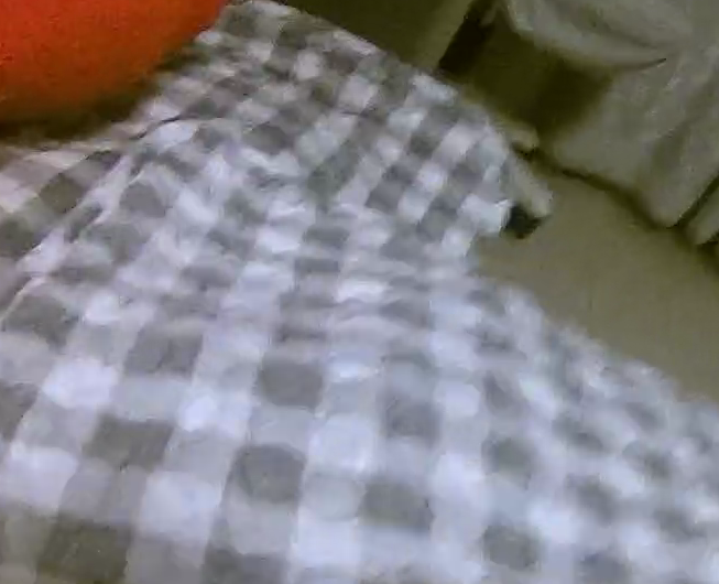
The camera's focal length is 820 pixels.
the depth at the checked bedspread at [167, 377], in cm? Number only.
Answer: 19.8
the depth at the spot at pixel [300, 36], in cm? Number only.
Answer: 46.5
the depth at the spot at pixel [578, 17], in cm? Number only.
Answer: 110.5
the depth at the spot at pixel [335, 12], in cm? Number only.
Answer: 48.1
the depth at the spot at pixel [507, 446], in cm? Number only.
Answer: 23.2
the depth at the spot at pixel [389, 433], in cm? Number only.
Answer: 21.0
